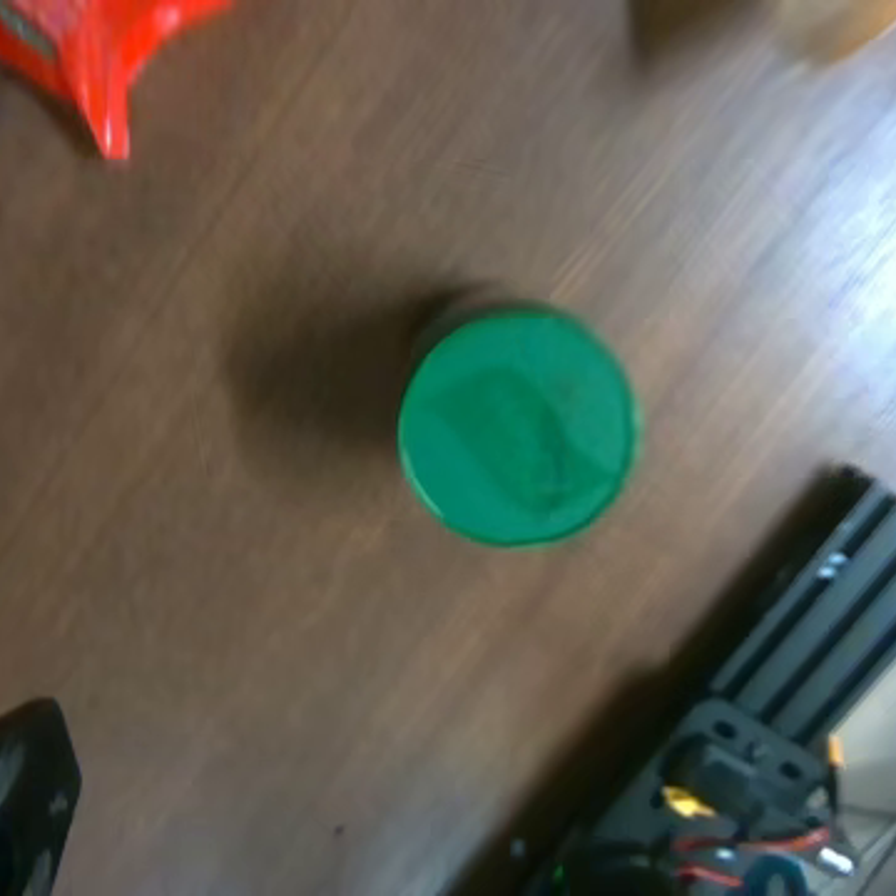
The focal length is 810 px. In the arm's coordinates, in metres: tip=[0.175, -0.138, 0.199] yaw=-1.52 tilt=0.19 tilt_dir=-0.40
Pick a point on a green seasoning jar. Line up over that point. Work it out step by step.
Green seasoning jar: pixel (518, 409)
Going straight down, the gripper lands at: (466, 455)
Error right in the image ≈ 0.015 m
Error up in the image ≈ 0.012 m
Image right, in the arm's axes = (cos(yaw), sin(yaw)) = (cos(-1.52), sin(-1.52)) = (0.051, -0.999)
Image up, in the arm's axes = (-sin(yaw), cos(yaw)) = (0.999, 0.051)
Move = error right × image right + error up × image up = 0.015 × (0.051, -0.999) + 0.012 × (0.999, 0.051) = (0.013, -0.014) m
Goal = tip + move = (0.175, -0.138) + (0.013, -0.014) = (0.188, -0.152) m
Distance to move = √(0.013² + (-0.014)²) = 0.019 m
Lined up to begin with (within 0.02 m)? 0.019 < 0.02, so yes
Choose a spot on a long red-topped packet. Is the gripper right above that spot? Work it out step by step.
Long red-topped packet: pixel (80, 46)
Going straight down, the gripper lands at: (466, 455)
Error right in the image ≈ -0.109 m
Error up in the image ≈ 0.112 m
Image right, in the arm's axes = (cos(yaw), sin(yaw)) = (cos(-1.52), sin(-1.52)) = (0.051, -0.999)
Image up, in the arm's axes = (-sin(yaw), cos(yaw)) = (0.999, 0.051)
Move = error right × image right + error up × image up = -0.109 × (0.051, -0.999) + 0.112 × (0.999, 0.051) = (0.106, 0.115) m
Goal = tip + move = (0.175, -0.138) + (0.106, 0.115) = (0.281, -0.023) m
Distance to move = √(0.106² + 0.115²) = 0.156 m
Lined up (within 0.02 m)? 0.156 ≥ 0.02, so no
